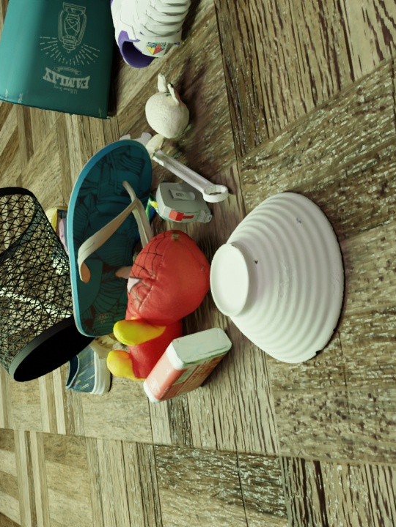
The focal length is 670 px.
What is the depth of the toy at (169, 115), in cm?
89.8
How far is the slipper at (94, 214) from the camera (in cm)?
90.5
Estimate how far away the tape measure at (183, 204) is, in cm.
84.8
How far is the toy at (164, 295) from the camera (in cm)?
86.9
